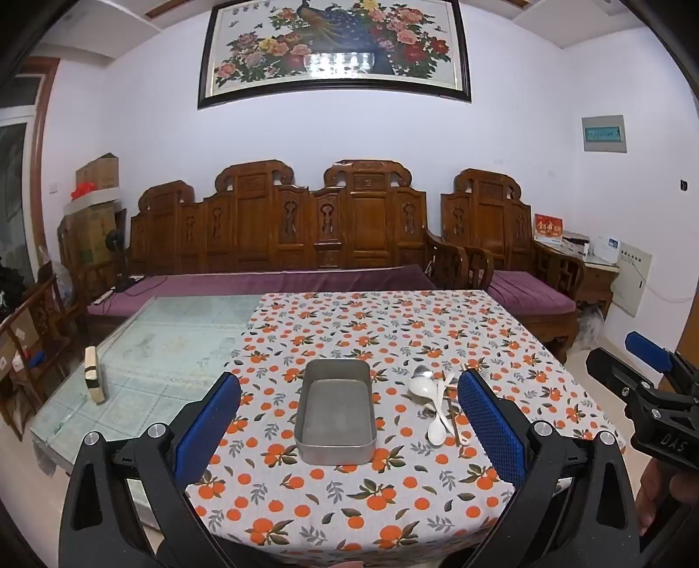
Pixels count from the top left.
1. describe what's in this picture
A living room with carved wooden seating along the wall and a cloth-covered table holding a metal tray and some utensils, with black and blue grippers in the foreground.
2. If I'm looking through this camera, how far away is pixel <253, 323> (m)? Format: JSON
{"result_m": 0.755}
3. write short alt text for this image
Gripper's view of a table set with a tray and utensils in a room with carved wooden furniture.
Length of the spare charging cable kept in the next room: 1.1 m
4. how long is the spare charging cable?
The spare charging cable is 1.1 m long.
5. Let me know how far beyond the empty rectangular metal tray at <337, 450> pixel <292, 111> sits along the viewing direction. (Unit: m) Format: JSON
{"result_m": 1.005}
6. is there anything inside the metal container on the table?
No, it's empty
